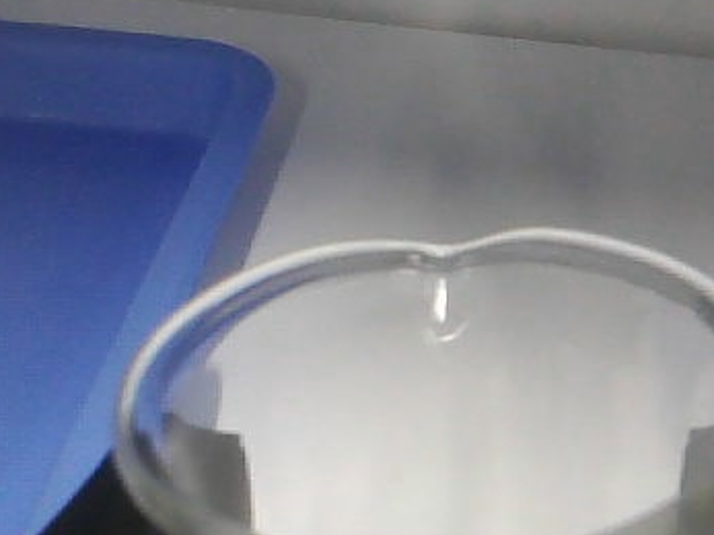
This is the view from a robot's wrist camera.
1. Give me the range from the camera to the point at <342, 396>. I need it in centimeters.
12.0
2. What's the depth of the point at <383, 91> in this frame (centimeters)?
43.4
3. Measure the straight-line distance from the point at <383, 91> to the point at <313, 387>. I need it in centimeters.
33.2
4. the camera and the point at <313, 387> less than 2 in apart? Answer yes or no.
No
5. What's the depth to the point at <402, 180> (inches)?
14.9
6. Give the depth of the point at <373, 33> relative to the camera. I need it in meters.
0.481
